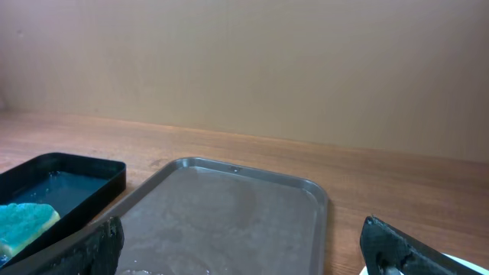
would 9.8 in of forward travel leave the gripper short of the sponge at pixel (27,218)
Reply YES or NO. NO
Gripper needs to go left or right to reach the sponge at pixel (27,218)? For the sponge at pixel (27,218), it's left.
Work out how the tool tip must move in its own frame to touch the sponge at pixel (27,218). Shift 10.9 in left, 6.2 in down and 6.7 in forward.
